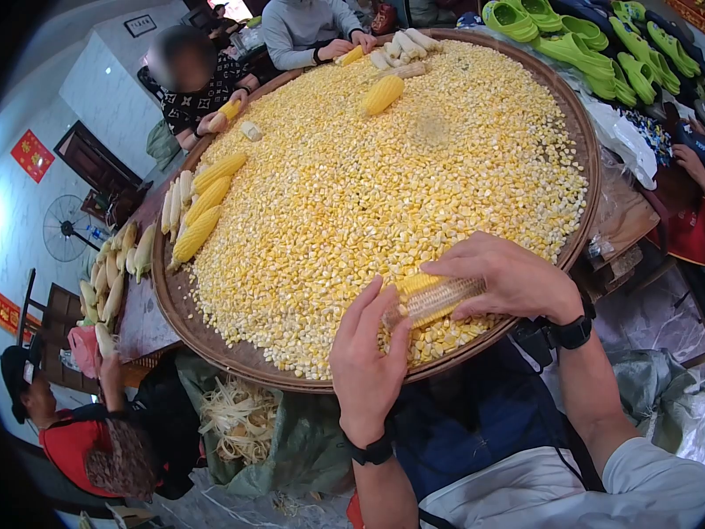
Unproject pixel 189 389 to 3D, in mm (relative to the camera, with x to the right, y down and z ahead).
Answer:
(-531, 398, 685)

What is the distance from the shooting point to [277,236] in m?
0.527

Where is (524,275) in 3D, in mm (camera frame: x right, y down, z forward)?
(172, 12, 234)

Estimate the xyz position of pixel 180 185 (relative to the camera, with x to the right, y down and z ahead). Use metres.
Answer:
(-0.582, -0.256, 0.746)

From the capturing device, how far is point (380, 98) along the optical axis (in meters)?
0.545

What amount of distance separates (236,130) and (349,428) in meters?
0.960

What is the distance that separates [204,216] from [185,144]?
25.20 inches

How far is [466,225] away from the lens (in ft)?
1.211

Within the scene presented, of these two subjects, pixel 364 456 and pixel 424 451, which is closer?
pixel 364 456

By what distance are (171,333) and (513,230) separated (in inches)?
32.15

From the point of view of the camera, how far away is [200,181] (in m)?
0.647

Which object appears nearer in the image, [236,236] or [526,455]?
[526,455]

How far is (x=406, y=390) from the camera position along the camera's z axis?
573mm

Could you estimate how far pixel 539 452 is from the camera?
0.290 metres

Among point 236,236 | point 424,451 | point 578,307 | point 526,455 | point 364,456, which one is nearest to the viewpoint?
point 578,307

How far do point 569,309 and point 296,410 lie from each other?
618 millimetres

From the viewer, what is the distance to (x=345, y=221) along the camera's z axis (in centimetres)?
47.9

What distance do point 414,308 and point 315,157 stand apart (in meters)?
0.422

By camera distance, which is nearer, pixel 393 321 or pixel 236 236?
pixel 393 321

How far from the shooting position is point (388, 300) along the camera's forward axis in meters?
0.299

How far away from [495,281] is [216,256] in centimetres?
57.7

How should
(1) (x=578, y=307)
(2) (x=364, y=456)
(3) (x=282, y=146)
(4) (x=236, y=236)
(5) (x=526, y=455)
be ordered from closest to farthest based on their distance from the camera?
(1) (x=578, y=307), (2) (x=364, y=456), (5) (x=526, y=455), (4) (x=236, y=236), (3) (x=282, y=146)

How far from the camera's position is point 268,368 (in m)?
0.432
